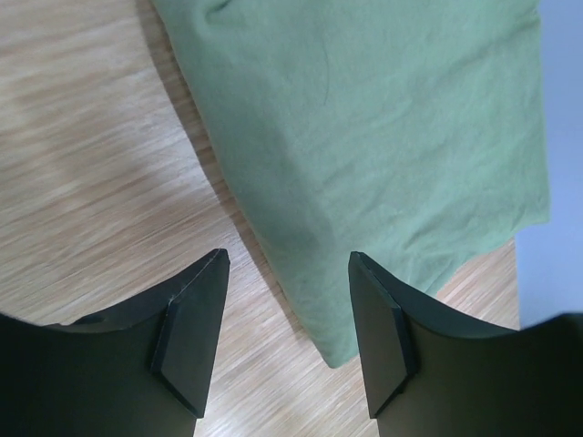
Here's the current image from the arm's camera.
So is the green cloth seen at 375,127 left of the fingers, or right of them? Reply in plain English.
With respect to the fingers, the green cloth seen at 375,127 is located on the right.
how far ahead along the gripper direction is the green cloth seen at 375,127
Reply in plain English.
The approach depth from the fingertips to the green cloth seen at 375,127 is about 0.058 m.
